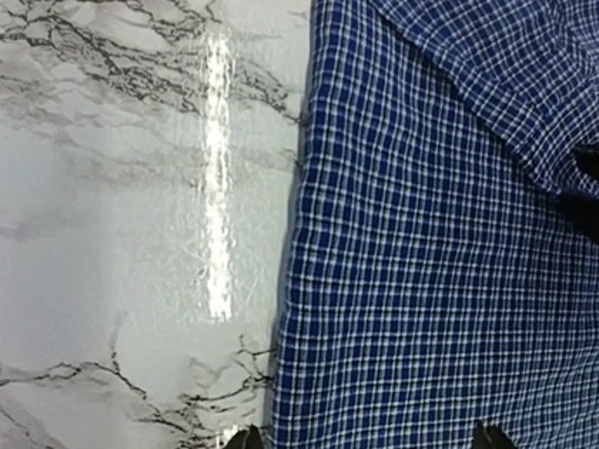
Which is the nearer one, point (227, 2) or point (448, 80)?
point (227, 2)

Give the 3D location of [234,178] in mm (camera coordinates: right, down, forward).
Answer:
(-21, -14, 152)

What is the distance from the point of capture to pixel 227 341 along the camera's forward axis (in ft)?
0.49

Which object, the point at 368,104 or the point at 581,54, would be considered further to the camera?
the point at 581,54

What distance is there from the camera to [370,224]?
161 millimetres

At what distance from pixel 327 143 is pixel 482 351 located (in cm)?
10.4

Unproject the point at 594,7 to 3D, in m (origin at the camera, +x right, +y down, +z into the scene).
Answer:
(0.137, -0.103, 0.180)

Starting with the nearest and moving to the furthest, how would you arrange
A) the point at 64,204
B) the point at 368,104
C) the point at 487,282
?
the point at 64,204, the point at 368,104, the point at 487,282

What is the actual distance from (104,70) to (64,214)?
1.81 inches

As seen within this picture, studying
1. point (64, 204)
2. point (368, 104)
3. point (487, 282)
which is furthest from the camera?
point (487, 282)

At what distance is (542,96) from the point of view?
17.9cm

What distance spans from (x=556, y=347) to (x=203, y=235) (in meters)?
0.16

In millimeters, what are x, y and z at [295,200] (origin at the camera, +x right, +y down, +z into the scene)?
(-1, -8, 159)

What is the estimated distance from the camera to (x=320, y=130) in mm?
151

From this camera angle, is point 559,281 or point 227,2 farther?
point 559,281

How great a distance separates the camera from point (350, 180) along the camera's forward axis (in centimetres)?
15.5

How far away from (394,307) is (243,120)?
83 millimetres

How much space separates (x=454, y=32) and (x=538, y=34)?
0.04 meters

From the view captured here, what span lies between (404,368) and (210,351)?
70mm

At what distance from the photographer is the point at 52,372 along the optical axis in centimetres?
13.1

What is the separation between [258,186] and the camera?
155 mm

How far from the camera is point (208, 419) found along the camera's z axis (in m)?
0.15

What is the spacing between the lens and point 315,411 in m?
0.15
